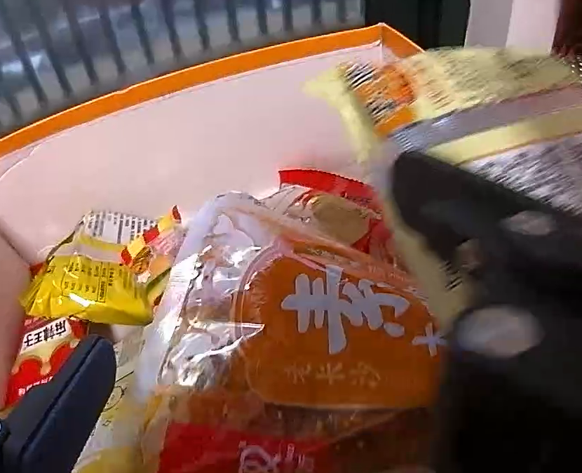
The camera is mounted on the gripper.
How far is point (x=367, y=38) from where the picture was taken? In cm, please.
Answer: Maybe 24.8cm.
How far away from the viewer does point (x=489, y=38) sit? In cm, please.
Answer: Depth: 47.8cm.
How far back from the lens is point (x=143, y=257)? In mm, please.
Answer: The depth is 227mm.
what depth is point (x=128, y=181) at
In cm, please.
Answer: Approximately 26.4cm.
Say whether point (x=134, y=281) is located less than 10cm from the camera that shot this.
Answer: no
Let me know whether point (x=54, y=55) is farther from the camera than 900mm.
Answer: no
